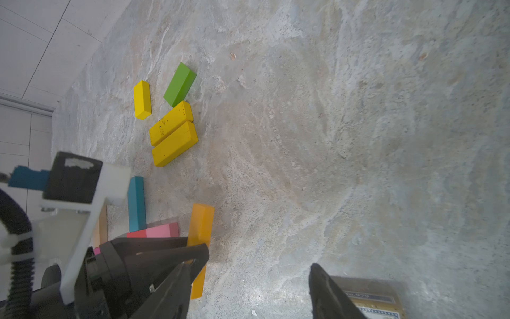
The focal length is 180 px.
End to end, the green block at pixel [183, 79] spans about 6 cm.
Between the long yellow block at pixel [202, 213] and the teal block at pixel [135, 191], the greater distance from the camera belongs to the teal block.
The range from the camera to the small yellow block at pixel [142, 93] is 33 cm.
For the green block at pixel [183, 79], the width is 3 cm.
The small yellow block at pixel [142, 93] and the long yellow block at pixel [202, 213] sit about 27 cm from each other.
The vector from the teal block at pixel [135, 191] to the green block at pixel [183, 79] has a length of 20 cm.
